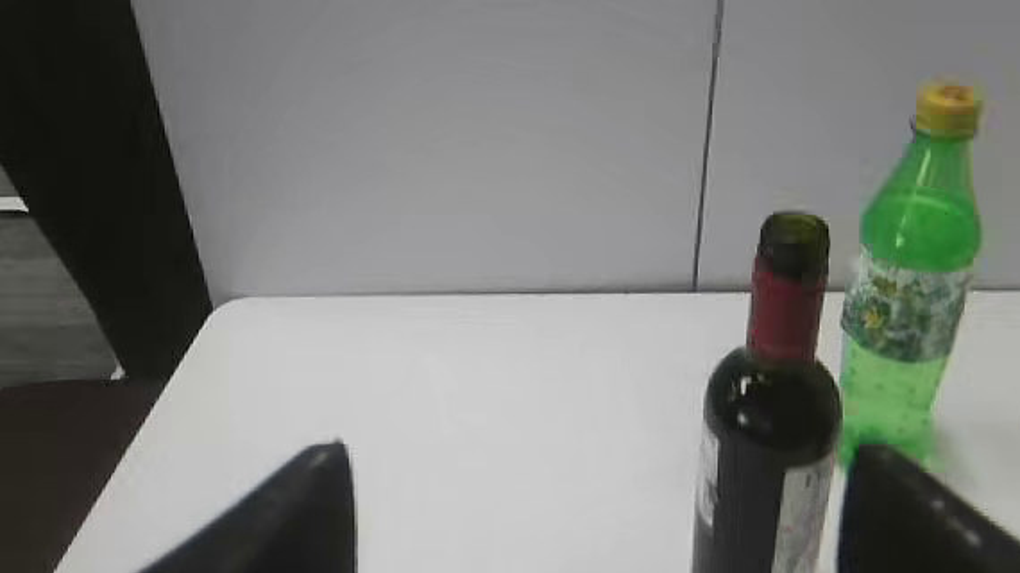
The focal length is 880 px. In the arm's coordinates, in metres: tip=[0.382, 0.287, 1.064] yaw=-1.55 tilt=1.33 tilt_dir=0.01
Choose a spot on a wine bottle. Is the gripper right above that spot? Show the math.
Wine bottle: at (766, 471)
Going straight down, the gripper lands: below the image
Gap right in the image ~ 0.085 m
Gap up in the image ~ 0.176 m
Image right, in the arm's axes = (cos(yaw), sin(yaw)) = (cos(-1.55), sin(-1.55)) = (0.021, -1.000)
Image up, in the arm's axes = (-sin(yaw), cos(yaw)) = (1.000, 0.021)
Move = gap right * image right + gap up * image up = 0.085 * (0.021, -1.000) + 0.176 * (1.000, 0.021) = (0.178, -0.081) m
New position = tip + move = (0.382, 0.287) + (0.178, -0.081) = (0.560, 0.206) m
Distance to move = sqrt(0.178**2 + (-0.081)**2) = 0.196 m
Lined up (within 0.02 m)? 0.196 >= 0.02, so no
